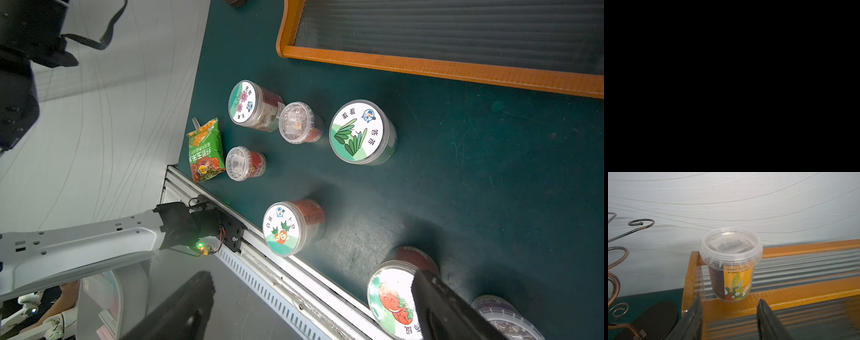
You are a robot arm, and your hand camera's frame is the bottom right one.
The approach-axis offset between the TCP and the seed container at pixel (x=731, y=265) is 2.7 cm.
